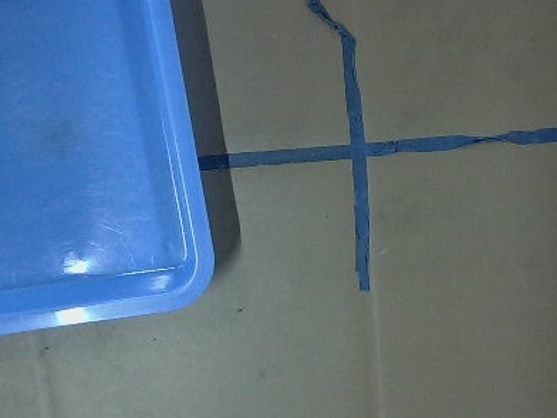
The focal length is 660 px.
how far away is point column 144, row 255 from the tray at pixel column 19, row 125
(in inches) Leave out the unit.
4.9
Please verify whether the lens is less than 7.7 inches from point column 58, row 209. Answer yes or no.
No.
Depth estimate for point column 384, row 88, please. (in inches) Leave out the unit.
17.8
If you measured straight from point column 361, row 66 to point column 218, row 127 with a ruler, what would you get? (in inches) Leave out the unit.
4.3
From this vantage point, how far off is the tray at pixel column 19, row 125? (in inches) Leave out the unit.
18.9
Find the distance between point column 361, row 66 and the camera. (in inches) Leave out the unit.
17.7
What is the depth value of point column 144, row 255? (in inches) Leave out the unit.
19.2
